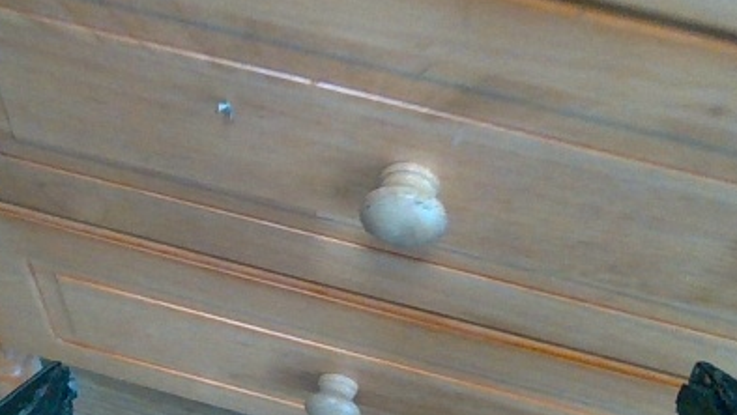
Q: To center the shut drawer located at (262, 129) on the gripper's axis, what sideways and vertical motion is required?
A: 20 millimetres left, then 20 millimetres down
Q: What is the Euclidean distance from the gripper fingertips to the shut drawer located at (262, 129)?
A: 133 millimetres
